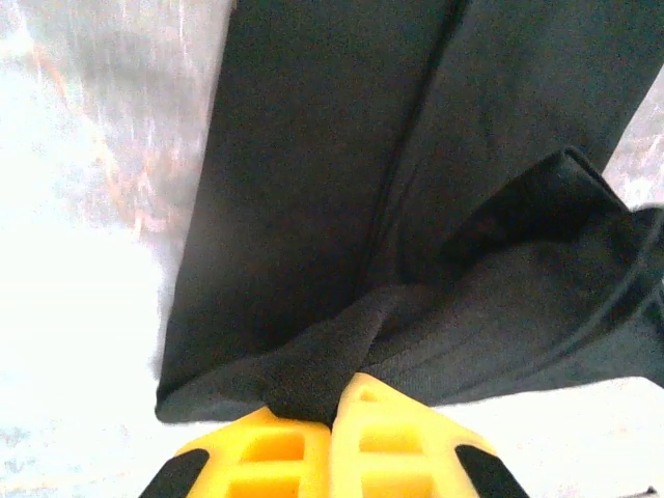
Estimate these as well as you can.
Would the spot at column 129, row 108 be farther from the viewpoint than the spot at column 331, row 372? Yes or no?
yes
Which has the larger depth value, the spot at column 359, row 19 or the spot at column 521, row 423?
Between the spot at column 521, row 423 and the spot at column 359, row 19, the one that lies farther from the camera is the spot at column 521, row 423.
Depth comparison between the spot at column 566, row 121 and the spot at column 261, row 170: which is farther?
Of the spot at column 566, row 121 and the spot at column 261, row 170, the more distant from the viewpoint is the spot at column 566, row 121.
